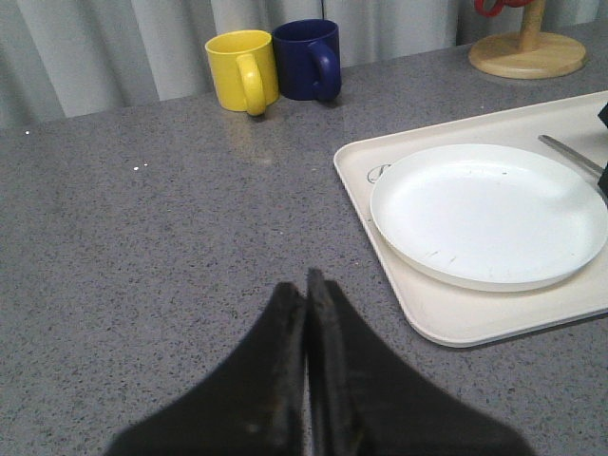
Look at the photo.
Q: Camera-to-grey table @ (142, 237) range (centimeters)?
A: It's 44.0 centimeters away.
Q: Given the surface at (503, 35) and the surface at (592, 247), return the one closer to the camera.
A: The surface at (592, 247), I think.
Q: Guess how far the surface at (475, 229) is from the lens. Give it in centimeters.
A: Roughly 39.5 centimeters from the viewpoint.
Q: Which is nearest the camera out of the surface at (87, 372) and the surface at (210, 29)?
A: Pretty sure it's the surface at (87, 372).
Q: Let me know the depth of the surface at (208, 384). Give it in centimeters.
A: I'd estimate 7.3 centimeters.
Q: Estimate depth: the surface at (15, 376). Give it in centimeters.
A: I'd say 33.2 centimeters.
Q: In the actual world, the grey table @ (142, 237) is how far from the surface at (208, 384) (centimeters)?
A: Somewhere around 39.1 centimeters.
